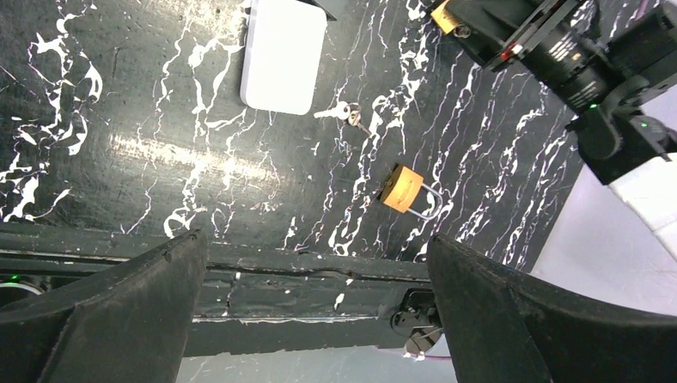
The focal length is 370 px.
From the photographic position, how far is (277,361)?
51.9 centimetres

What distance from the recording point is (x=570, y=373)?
66 mm

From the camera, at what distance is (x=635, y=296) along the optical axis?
67.8cm

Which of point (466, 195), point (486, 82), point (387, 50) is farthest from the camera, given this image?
point (466, 195)

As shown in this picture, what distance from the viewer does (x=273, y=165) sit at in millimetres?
413

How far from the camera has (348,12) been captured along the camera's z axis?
397mm

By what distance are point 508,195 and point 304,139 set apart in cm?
41.6

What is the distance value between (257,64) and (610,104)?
1.169 feet

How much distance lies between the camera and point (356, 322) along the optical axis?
0.574 m

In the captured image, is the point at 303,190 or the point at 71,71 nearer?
the point at 71,71

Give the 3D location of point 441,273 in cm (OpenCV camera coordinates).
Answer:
(3.7, 2.9, 13.5)

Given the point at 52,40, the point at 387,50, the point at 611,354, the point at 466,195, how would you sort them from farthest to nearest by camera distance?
1. the point at 466,195
2. the point at 387,50
3. the point at 52,40
4. the point at 611,354

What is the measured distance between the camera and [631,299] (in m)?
0.682

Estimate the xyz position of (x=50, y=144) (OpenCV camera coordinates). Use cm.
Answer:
(-24.5, -4.0, 30.1)

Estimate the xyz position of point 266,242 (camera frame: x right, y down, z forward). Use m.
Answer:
(-0.087, 0.062, 0.444)

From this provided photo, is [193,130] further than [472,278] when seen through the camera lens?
Yes

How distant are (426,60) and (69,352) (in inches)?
18.73

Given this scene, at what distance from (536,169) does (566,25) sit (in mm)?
324

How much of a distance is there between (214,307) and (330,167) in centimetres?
22.0

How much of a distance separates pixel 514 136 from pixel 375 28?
32.3cm

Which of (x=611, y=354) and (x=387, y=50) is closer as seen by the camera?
(x=611, y=354)

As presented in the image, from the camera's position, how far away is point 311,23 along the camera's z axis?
358mm

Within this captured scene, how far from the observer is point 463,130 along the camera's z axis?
54.7 centimetres
